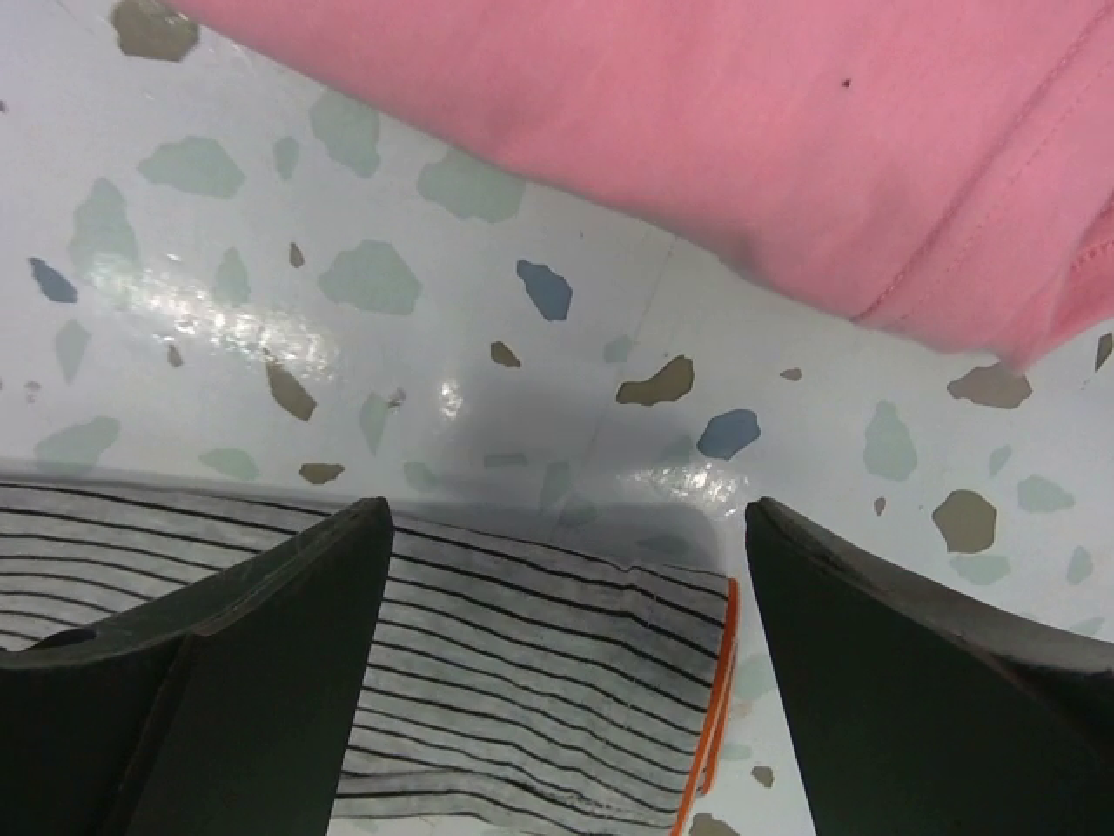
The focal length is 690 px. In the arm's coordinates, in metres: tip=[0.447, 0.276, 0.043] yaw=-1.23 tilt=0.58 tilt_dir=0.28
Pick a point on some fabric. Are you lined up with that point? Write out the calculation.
Fabric: pixel (547, 687)
Spot straight below the gripper: (561, 474)
Error right in the picture ≈ -0.005 m
Error up in the picture ≈ -0.057 m
Picture right, in the arm's axes = (cos(yaw), sin(yaw)) = (cos(-1.23), sin(-1.23)) = (0.334, -0.942)
Picture up, in the arm's axes = (-sin(yaw), cos(yaw)) = (0.942, 0.334)
Move = error right * picture right + error up * picture up = -0.005 * (0.334, -0.942) + (-0.057) * (0.942, 0.334) = (-0.055, -0.014) m
New position = tip + move = (0.447, 0.276) + (-0.055, -0.014) = (0.392, 0.262) m
Distance to move = sqrt((-0.055)^2 + (-0.014)^2) = 0.057 m
Lined up (within 0.02 m)? 0.057 >= 0.02, so no
